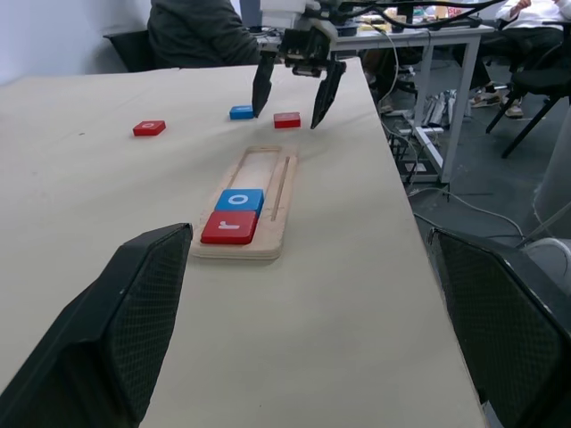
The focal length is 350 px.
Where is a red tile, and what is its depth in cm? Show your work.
Position in the image: (230, 227)
Edges: (204, 228), (255, 228)
Size in the image = 255 - 204 = 51 px
Actual size ≈ 3.1 cm
Depth = focal length * actual size / size in the image = 350 * 3.1 / 51 = 21.3 cm
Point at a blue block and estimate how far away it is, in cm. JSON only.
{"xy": [235, 200], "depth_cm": 23.8}
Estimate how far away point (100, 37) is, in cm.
96.0
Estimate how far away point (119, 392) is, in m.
0.060
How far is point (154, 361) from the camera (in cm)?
7.3
